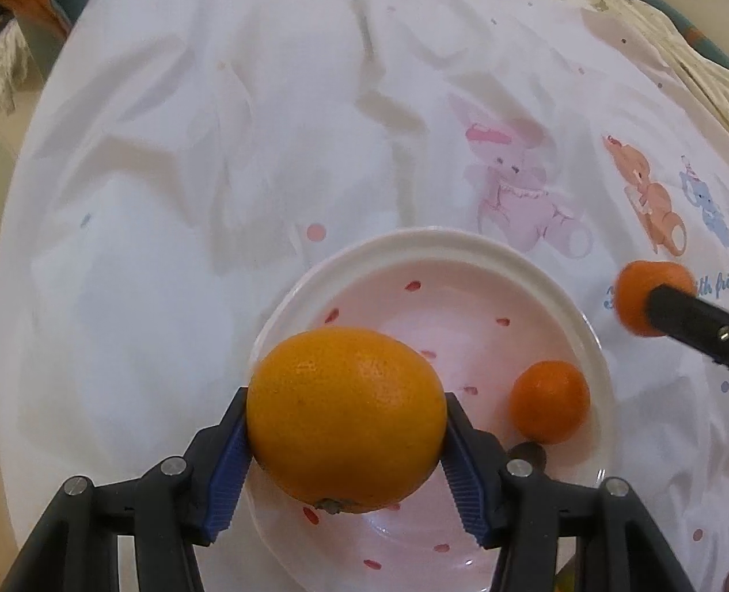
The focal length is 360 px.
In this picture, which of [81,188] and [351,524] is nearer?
[351,524]

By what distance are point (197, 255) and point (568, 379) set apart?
0.20m

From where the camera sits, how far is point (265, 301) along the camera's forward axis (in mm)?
171

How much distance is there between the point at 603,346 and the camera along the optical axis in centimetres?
19.5

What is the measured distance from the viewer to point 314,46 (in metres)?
0.25

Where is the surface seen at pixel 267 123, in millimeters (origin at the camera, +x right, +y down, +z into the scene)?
(-63, -116, 211)

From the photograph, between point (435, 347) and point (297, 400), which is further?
point (435, 347)

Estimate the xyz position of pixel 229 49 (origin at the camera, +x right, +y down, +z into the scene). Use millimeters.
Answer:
(-111, -212, 233)

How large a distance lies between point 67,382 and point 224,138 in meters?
0.17

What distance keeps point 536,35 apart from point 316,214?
44.7 centimetres

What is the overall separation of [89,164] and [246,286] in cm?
13.6

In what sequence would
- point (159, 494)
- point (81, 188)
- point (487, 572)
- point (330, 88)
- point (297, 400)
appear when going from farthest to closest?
point (330, 88)
point (81, 188)
point (487, 572)
point (297, 400)
point (159, 494)

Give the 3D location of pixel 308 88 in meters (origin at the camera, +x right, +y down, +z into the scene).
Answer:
(-0.040, -0.155, 0.230)

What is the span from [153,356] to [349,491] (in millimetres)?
113

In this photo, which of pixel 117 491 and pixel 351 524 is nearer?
pixel 117 491

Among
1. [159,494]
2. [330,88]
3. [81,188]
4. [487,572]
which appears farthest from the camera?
[330,88]

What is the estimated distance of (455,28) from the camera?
31.2cm

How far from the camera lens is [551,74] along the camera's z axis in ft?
1.00

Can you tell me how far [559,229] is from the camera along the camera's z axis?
0.23 meters

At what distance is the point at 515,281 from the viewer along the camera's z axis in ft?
0.61

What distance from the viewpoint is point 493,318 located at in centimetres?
19.1

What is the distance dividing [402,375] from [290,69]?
256 millimetres

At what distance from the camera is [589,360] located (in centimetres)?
17.4
